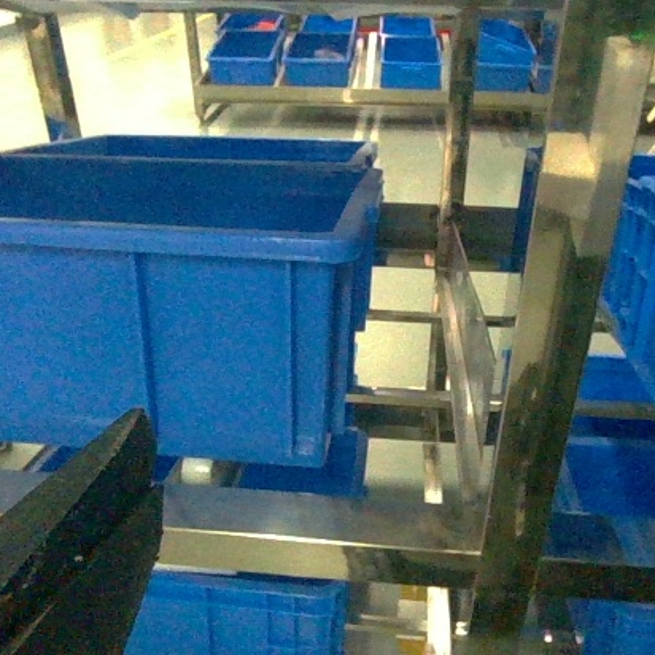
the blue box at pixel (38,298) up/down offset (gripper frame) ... down: 15.5 cm
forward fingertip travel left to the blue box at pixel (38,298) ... 29.5 cm
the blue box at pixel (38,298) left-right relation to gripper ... left
